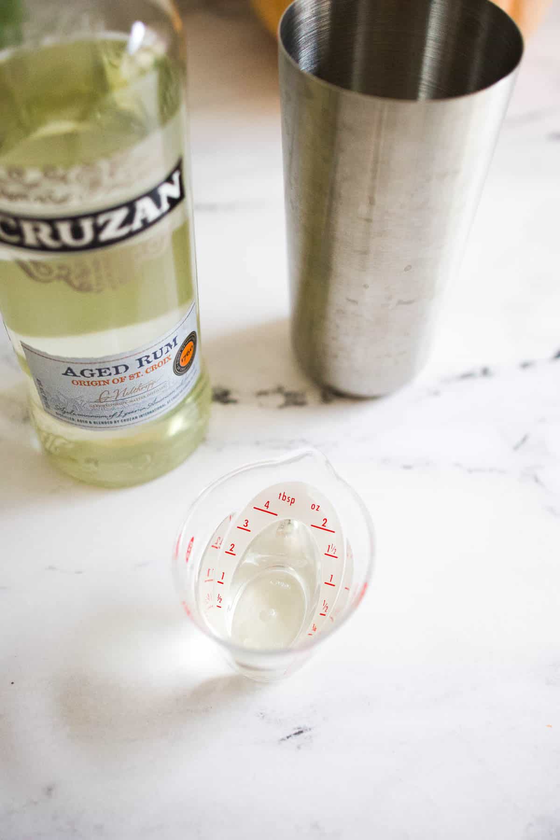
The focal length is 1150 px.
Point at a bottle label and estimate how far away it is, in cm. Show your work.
Location: (119, 381)
Endpoints: (40, 397), (200, 364)
Size in pixels = √((200 - 40)² + (397 - 364)²) = 163 px
True size ≈ 5.8 cm
Depth = focal length × true size / size in pixels = 1150 × 5.8 / 163 = 40.9 cm
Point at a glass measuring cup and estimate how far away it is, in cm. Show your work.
Location: (274, 562)
Endpoints: (230, 663), (319, 453)
Size in pixels = √((319 - 230)² + (663 - 453)²) = 228 px
True size ≈ 8.3 cm
Depth = focal length × true size / size in pixels = 1150 × 8.3 / 228 = 41.9 cm
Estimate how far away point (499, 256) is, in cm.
53.2
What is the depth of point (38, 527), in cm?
44.0
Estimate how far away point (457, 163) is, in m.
0.384
